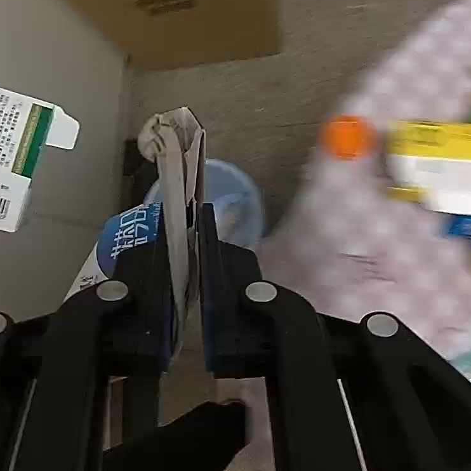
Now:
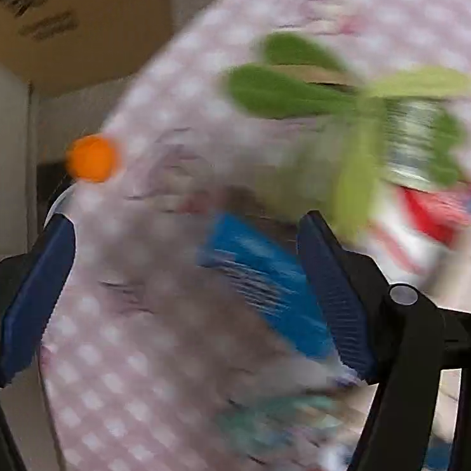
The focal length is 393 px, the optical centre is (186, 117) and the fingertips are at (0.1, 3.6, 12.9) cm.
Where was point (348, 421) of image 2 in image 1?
out of view
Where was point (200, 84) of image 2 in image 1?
[437, 83]
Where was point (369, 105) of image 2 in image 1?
out of view
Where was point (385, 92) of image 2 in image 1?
out of view
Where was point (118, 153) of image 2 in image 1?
[362, 135]
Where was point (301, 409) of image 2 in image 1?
out of view
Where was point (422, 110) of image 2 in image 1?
out of view
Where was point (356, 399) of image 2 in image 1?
out of view
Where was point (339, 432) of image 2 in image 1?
out of view
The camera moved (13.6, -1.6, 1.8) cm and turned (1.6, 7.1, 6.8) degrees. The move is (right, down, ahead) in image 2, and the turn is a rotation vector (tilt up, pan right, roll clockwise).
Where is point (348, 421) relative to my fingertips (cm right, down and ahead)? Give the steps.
Match in image 1: out of view, so can't triangulate
Depth: about 14.0 cm
Right of the camera: about 8.2 cm
Down from the camera: about 15.3 cm
From the fingertips = (right, down, depth) - fingertips = (8.2, 15.3, 14.0) - (0.1, 3.6, 12.9) = (8.1, 11.7, 1.1) cm
Between the fingers? no
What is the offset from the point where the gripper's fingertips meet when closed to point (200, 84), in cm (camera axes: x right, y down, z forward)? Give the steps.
Match in image 1: (437, 83)
Lens distortion: too large to triangulate
Depth: about 24.4 cm
Right of the camera = (x - centre x) * depth / focal length = (200 - 186) * 24.4 / 393 = 0.9 cm
Down from the camera = (y - centre y) * depth / focal length = (84 - 117) * 24.4 / 393 = -2.0 cm
From the fingertips = (right, down, depth) - fingertips = (0.9, -2.0, 24.4) - (0.1, 3.6, 12.9) = (0.8, -5.6, 11.5) cm
Between the fingers? no
